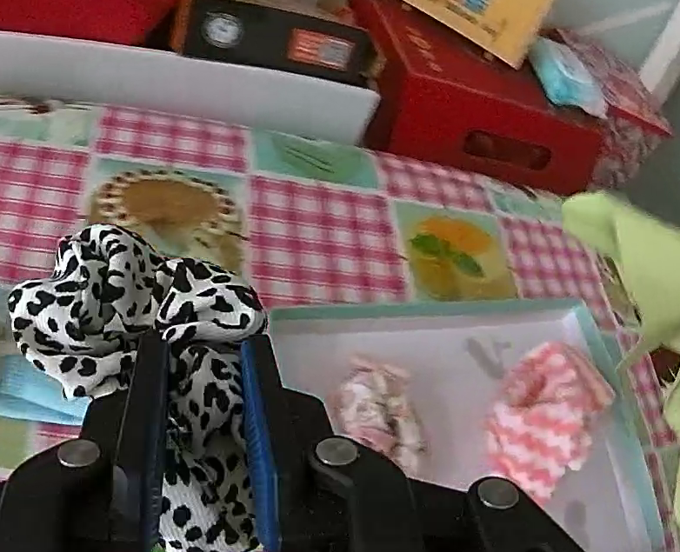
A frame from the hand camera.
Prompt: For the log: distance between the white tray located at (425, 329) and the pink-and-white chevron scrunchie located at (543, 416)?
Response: 11.1 centimetres

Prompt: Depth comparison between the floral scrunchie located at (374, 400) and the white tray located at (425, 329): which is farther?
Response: The white tray

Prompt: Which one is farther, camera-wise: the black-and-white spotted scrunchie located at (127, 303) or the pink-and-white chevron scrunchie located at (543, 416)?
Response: The pink-and-white chevron scrunchie

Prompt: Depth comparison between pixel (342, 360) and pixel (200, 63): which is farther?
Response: Pixel (200, 63)

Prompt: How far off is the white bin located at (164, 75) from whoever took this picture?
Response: 43.3 centimetres

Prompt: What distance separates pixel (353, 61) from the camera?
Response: 48.7 centimetres

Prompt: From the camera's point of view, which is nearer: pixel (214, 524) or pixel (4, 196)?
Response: Pixel (214, 524)

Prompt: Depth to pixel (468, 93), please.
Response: 56.6 centimetres

